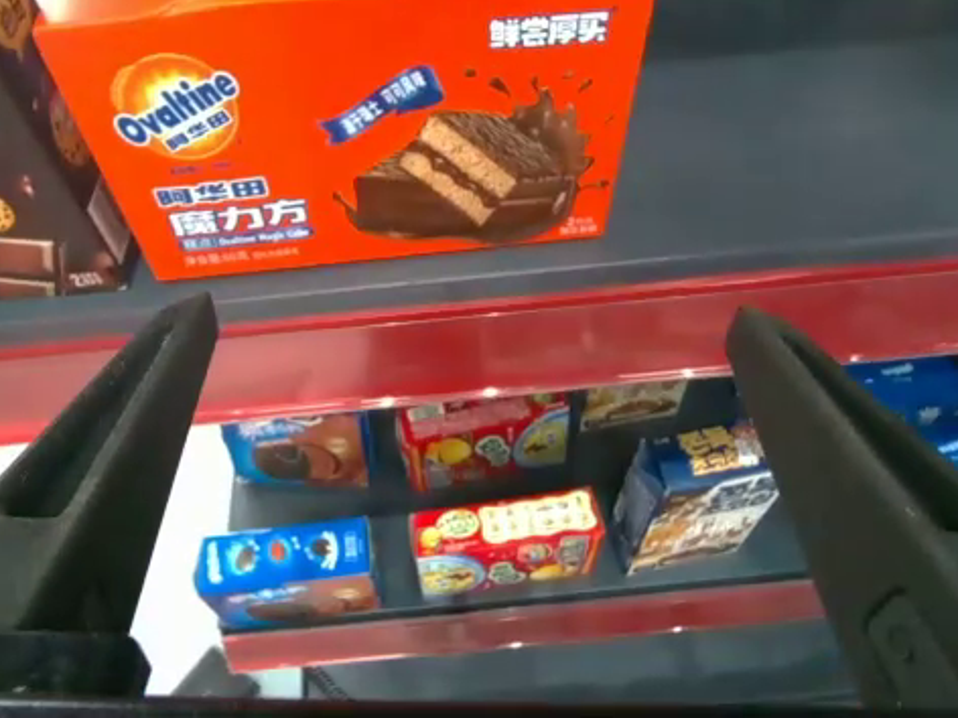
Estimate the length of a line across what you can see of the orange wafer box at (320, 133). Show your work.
True span ~ 16.5 cm
Edges: (84, 133), (624, 133)
Span in pixels = 624 - 84 = 540 px
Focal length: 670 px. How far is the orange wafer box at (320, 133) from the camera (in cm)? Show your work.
Distance from the camera = focal length * true span / span in pixels = 670 * 16.5 / 540 = 20.5 cm
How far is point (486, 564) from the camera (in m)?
0.543
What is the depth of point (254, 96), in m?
0.193
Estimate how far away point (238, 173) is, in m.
0.213
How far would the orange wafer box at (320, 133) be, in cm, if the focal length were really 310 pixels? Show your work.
Distance from the camera = focal length * true span / span in pixels = 310 * 16.5 / 540 = 9.5 cm
